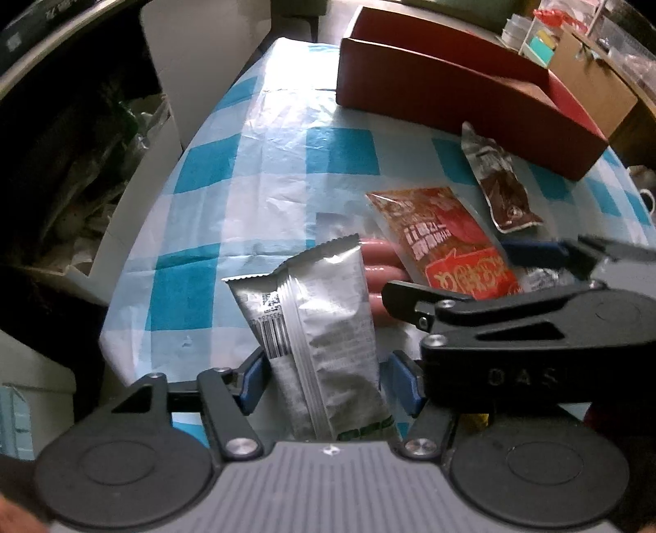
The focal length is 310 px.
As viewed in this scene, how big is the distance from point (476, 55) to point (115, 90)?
1.504 feet

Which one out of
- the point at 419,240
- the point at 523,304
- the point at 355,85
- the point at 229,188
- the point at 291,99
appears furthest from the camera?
the point at 291,99

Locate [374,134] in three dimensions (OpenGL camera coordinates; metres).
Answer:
(0.038, 0.126, -0.232)

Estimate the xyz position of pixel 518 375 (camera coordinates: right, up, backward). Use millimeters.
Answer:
(49, -24, -66)

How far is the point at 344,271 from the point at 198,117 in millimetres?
441

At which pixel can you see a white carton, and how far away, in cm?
[197,60], 34.2 cm

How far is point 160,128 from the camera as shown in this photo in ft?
0.969

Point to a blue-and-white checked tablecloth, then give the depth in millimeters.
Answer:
(267, 164), 209 millimeters

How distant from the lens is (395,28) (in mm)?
280

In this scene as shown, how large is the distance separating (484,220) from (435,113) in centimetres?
11.1

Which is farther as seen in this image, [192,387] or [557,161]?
[557,161]

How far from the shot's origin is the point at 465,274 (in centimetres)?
15.8

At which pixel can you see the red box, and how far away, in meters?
(450, 98), 0.213 meters

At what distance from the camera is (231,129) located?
232mm

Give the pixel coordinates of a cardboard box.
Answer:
[594,81]

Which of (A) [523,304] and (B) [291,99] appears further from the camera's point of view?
(B) [291,99]

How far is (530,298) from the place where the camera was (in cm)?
9.1

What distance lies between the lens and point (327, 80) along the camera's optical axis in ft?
0.883

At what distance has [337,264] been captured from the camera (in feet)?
0.464

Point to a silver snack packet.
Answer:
(323, 327)

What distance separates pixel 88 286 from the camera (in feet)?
0.729

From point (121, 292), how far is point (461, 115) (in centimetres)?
31.3
